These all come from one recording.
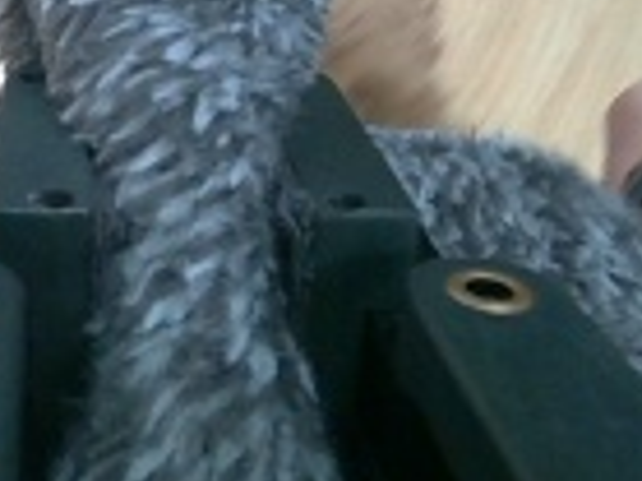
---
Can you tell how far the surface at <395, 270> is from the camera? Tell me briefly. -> 8.7cm, roughly.
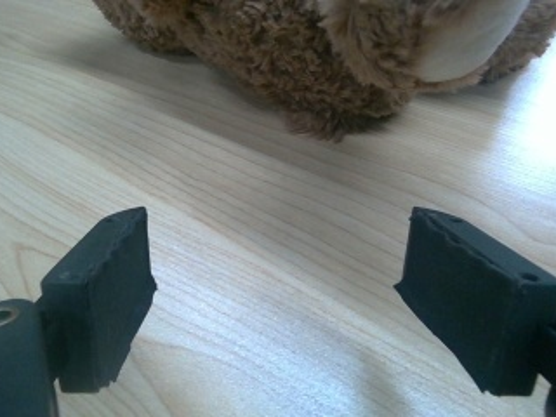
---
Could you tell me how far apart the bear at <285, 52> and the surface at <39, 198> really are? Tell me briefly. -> Estimated: 14.1cm.
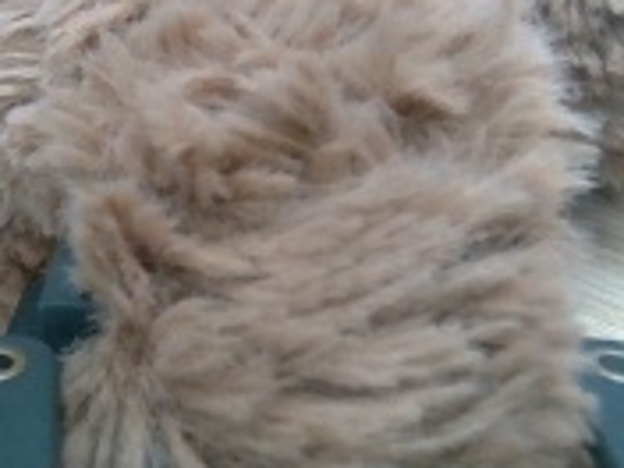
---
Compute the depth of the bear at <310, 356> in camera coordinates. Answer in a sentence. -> It's roughly 6.6cm from the lens.
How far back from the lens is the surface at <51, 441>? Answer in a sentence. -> I'd say 6.0cm.
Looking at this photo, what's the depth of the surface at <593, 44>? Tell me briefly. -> Roughly 15.5cm from the viewpoint.
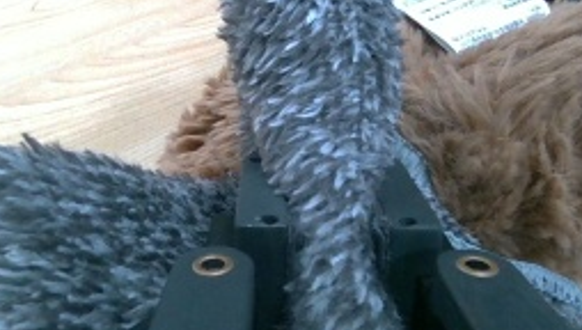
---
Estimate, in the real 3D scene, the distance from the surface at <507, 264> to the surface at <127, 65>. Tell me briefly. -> Somewhere around 24.0cm.
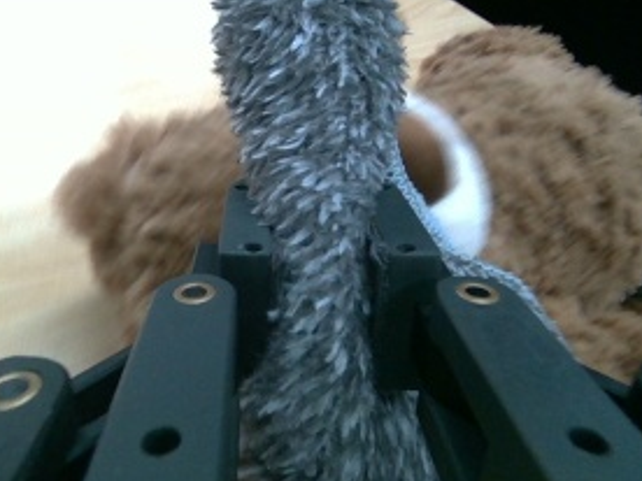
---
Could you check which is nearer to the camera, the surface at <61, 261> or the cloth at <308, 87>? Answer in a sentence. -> It's the cloth at <308, 87>.
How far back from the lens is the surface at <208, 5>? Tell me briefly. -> Roughly 39.8cm from the viewpoint.
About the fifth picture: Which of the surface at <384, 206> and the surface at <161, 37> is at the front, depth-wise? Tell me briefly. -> Should be the surface at <384, 206>.
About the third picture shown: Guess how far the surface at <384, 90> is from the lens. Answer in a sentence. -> The camera is 7.8cm from the surface at <384, 90>.
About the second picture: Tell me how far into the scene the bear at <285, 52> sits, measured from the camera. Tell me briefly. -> Looks like 18.9cm.
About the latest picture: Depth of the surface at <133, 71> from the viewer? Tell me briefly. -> Maybe 31.2cm.
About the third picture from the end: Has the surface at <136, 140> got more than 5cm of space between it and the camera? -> Yes
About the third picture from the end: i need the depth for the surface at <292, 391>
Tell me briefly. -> Somewhere near 6.5cm.
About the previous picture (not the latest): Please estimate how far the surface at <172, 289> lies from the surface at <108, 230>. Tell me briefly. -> approx 3.3cm
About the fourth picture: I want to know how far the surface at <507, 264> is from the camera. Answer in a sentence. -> Its depth is about 7.6cm.
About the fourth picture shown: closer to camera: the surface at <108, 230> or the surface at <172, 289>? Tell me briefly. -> Should be the surface at <172, 289>.
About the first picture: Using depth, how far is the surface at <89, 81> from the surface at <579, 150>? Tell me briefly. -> Somewhere around 24.6cm.
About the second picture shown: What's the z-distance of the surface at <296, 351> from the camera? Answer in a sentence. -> I'd say 12.4cm.
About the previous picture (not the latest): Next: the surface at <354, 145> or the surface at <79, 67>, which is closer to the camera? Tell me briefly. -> Should be the surface at <354, 145>.
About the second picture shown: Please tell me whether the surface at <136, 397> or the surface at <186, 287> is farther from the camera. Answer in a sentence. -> The surface at <186, 287>, it's more distant.
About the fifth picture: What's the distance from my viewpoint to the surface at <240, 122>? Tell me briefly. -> Looks like 10.0cm.
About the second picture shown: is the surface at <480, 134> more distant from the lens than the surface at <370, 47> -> Yes
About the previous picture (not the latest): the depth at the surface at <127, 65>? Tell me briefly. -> Approximately 27.1cm.
